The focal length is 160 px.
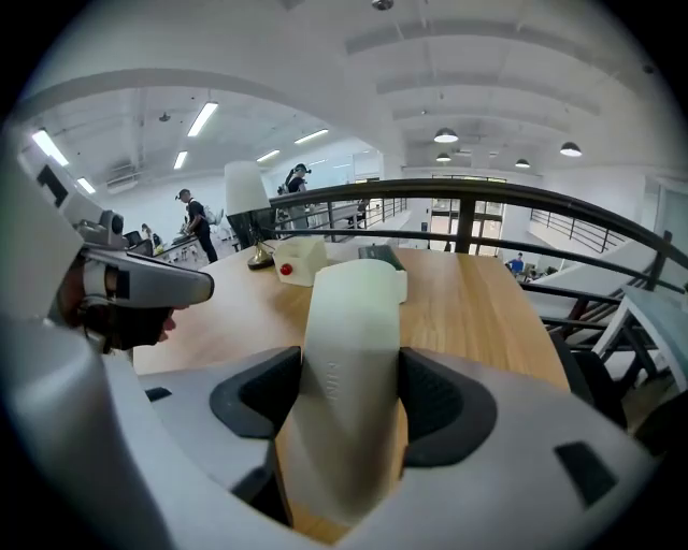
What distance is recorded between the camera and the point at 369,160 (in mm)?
4644

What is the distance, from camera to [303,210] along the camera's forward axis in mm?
2576

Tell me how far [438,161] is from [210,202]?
7.69m

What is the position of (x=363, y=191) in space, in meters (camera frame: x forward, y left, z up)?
(0.650, -0.075, 0.339)

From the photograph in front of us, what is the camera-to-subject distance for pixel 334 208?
2474mm

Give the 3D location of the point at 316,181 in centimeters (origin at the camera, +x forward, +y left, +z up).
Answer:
(541.6, 107.8, 328.7)

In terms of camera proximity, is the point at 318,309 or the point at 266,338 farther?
the point at 266,338

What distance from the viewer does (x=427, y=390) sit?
70 mm

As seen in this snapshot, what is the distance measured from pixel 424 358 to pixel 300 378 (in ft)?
0.27

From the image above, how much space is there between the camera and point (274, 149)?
4.70 metres

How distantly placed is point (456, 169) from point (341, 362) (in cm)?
668.2

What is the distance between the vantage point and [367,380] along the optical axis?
8.9 cm

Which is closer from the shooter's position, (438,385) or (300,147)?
(438,385)

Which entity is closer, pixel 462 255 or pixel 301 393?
pixel 301 393

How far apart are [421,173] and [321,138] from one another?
3645 millimetres

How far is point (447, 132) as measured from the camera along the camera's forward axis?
7.813 ft

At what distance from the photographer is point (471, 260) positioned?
0.46m

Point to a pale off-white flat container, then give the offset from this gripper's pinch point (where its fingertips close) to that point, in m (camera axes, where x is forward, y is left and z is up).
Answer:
(349, 355), offset (-0.013, -0.009, 0.001)
